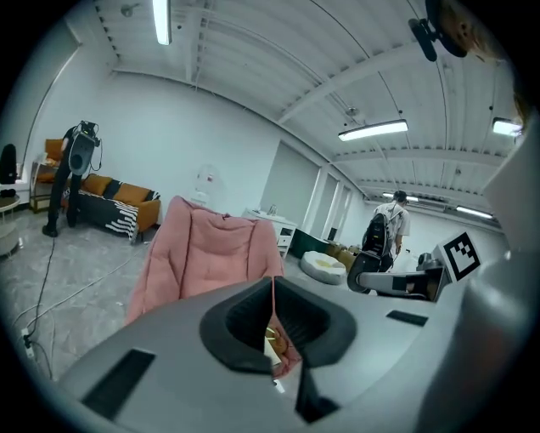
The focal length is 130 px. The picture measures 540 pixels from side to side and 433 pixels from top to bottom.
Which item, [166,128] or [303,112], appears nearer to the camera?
[166,128]

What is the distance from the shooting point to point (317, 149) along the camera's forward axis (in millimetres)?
2839

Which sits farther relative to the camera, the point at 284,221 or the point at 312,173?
the point at 312,173

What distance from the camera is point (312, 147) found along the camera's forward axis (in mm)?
2770

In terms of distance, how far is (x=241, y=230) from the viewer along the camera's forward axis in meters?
0.733

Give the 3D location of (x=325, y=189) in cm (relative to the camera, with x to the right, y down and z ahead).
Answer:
(163.2, -80.0, 354.6)

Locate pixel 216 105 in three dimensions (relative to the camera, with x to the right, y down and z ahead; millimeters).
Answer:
(-977, -2051, 1815)

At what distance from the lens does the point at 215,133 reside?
193.8cm

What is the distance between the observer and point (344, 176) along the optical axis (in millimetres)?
3718

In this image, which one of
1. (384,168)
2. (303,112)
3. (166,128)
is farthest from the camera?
(384,168)

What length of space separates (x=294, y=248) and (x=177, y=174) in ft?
8.990

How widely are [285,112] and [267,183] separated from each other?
1454mm

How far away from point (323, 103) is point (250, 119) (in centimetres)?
137.0

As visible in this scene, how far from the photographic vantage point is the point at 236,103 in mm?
1963

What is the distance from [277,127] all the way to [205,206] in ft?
7.275

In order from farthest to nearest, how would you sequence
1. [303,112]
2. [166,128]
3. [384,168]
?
1. [384,168]
2. [303,112]
3. [166,128]

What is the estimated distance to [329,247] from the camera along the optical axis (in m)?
3.144

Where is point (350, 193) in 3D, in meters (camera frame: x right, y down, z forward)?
(2.818, -0.806, 4.042)

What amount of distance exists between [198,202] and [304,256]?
6.921 ft

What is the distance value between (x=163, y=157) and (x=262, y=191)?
1917mm

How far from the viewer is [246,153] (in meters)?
2.278

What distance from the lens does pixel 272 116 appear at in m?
2.192

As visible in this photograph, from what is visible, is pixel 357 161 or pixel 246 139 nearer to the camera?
pixel 246 139
